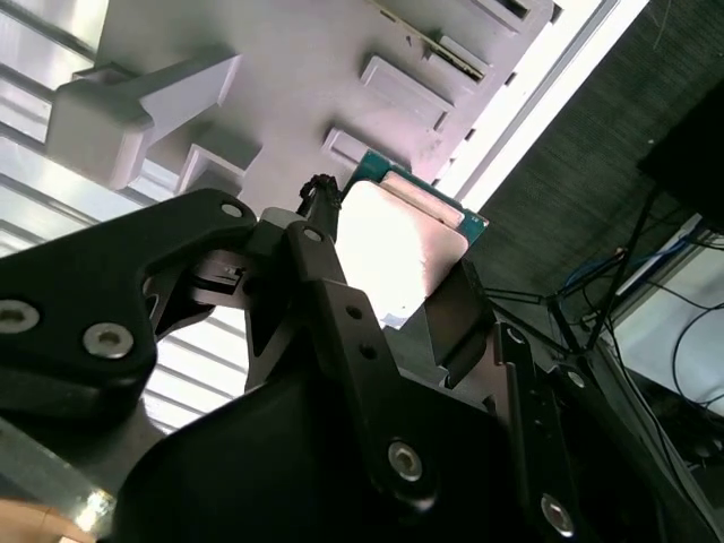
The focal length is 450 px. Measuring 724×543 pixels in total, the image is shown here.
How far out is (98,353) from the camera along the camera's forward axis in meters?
0.062

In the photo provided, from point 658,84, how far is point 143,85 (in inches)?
47.79

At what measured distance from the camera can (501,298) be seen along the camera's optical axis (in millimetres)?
1239

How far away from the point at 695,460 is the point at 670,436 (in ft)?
0.555

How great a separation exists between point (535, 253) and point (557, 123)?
1.228 ft

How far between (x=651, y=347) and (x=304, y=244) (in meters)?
1.479

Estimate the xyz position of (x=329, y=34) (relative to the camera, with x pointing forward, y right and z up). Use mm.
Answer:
(257, -18, 134)

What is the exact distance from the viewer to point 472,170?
0.303m

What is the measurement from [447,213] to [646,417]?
3.795 ft

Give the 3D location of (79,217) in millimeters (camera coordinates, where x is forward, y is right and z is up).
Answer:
(335, -212, 38)

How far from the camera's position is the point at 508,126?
0.937 ft

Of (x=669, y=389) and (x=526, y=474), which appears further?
(x=669, y=389)

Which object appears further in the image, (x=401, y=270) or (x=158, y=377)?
(x=158, y=377)

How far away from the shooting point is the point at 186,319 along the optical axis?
0.337 feet

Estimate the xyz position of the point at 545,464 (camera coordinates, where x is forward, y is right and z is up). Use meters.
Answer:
(0.078, 0.032, -0.034)

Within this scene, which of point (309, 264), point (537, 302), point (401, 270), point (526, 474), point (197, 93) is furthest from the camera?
point (537, 302)

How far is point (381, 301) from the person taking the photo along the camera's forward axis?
0.529ft

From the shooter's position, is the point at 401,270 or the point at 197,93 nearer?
the point at 401,270

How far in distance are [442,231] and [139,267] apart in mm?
96

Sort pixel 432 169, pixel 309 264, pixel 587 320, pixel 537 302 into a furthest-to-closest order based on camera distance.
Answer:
pixel 587 320, pixel 537 302, pixel 432 169, pixel 309 264

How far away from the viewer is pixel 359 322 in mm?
87

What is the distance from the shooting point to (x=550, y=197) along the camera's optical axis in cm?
119.9

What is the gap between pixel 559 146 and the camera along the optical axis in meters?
1.122
